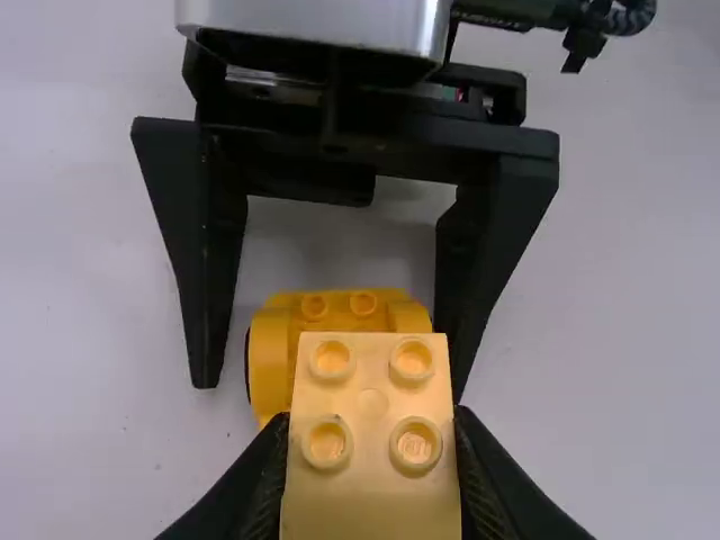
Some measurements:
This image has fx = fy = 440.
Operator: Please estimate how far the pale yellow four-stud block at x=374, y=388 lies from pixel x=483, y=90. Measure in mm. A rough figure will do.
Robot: 92
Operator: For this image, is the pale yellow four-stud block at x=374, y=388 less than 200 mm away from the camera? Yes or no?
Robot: yes
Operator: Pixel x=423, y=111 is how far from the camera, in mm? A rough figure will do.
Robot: 120
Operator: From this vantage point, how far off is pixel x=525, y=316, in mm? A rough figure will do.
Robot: 174
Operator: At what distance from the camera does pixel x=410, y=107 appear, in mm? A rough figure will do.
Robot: 119
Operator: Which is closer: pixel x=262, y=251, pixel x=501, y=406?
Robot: pixel x=501, y=406
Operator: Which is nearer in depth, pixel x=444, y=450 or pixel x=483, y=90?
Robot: pixel x=444, y=450
